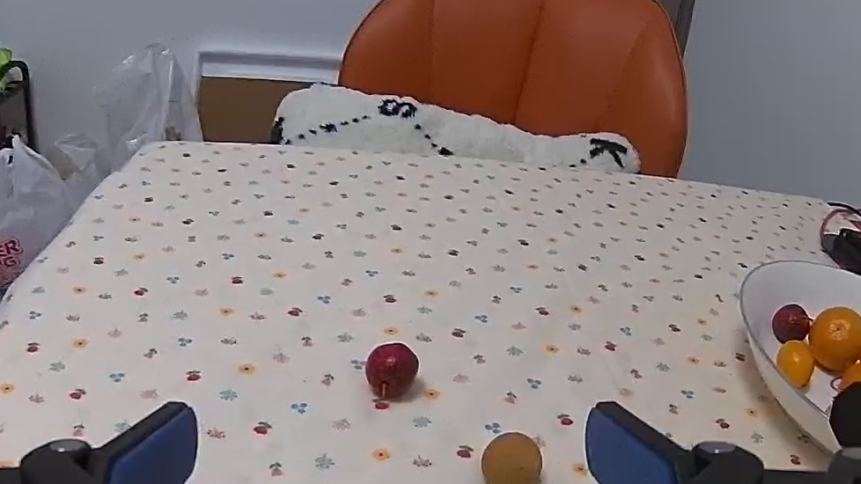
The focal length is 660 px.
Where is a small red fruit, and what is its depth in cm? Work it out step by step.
Position in the image: (392, 368)
Endpoints: (391, 341), (391, 400)
Size in pixels = 400 - 341 = 59 px
True size ≈ 2.7 cm
Depth = focal length · true size / size in pixels = 660 · 2.7 / 59 = 30.2 cm
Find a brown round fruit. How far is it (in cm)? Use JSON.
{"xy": [511, 463], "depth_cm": 24.6}
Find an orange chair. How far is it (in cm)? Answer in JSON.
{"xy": [516, 55], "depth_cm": 87.7}
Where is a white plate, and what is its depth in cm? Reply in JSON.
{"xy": [769, 289], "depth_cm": 36.8}
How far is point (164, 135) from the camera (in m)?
1.495
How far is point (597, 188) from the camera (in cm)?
55.2
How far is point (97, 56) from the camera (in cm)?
161.4
